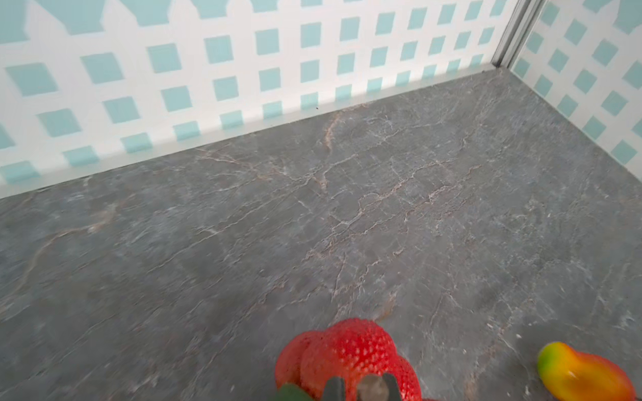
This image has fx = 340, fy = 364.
Q: Is the point at x=580, y=326 nearer the camera than the point at x=67, y=181 is?
A: Yes
Q: Is the point at x=522, y=298 nearer the camera than the point at x=290, y=5 is?
A: Yes
Q: Is the point at x=83, y=386 nearer the camera than the point at x=499, y=257 is?
A: Yes
Q: Kindly provide the distance between the point at x=522, y=298 and the point at x=185, y=378. Round it. Tell me briefly.
A: Straight line: 13 in.
Q: Work out how far the point at x=185, y=378 is from the camera's viewpoint. Round it. Tell me briefly.
A: Around 12 in.
Q: Say how far the point at x=580, y=326 is from the point at x=499, y=257. Round it. Tell me briefly.
A: Close to 4 in.
Q: What's the straight distance from the point at x=83, y=386 over to the point at x=67, y=181? Round it. Tell me briefly.
A: Looks like 8 in.
